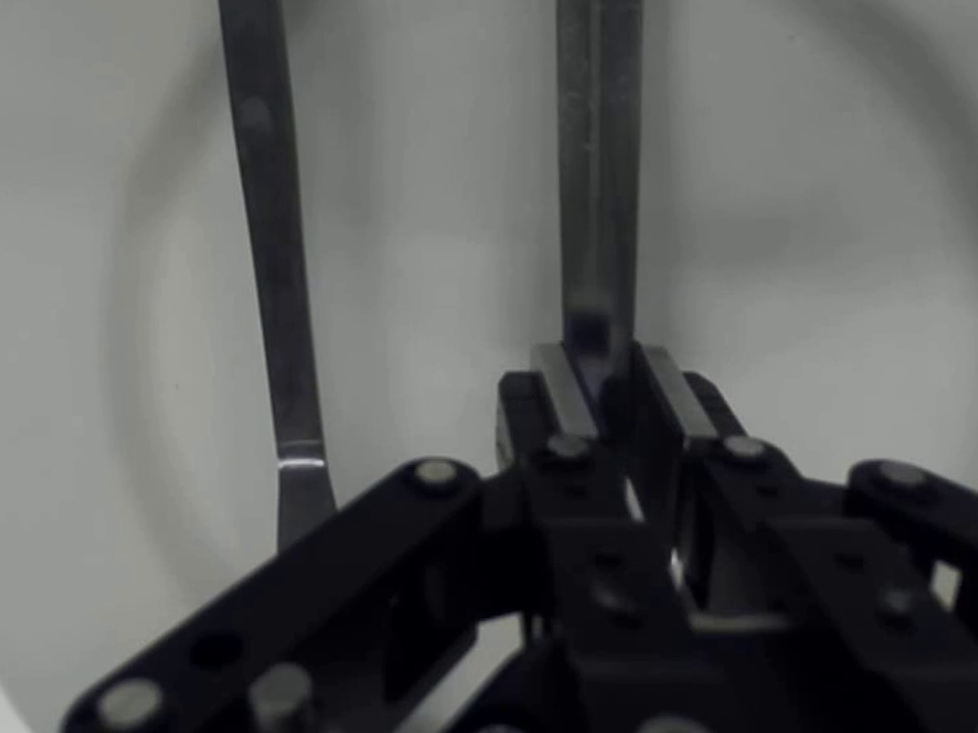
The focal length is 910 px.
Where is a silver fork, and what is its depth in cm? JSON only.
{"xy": [600, 111], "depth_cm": 16.6}
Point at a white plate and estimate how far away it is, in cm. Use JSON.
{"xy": [22, 351], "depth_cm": 18.8}
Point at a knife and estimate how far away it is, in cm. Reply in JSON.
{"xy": [270, 151], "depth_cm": 17.0}
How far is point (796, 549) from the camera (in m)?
0.097
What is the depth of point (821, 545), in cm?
9.8
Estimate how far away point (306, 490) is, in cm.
17.4
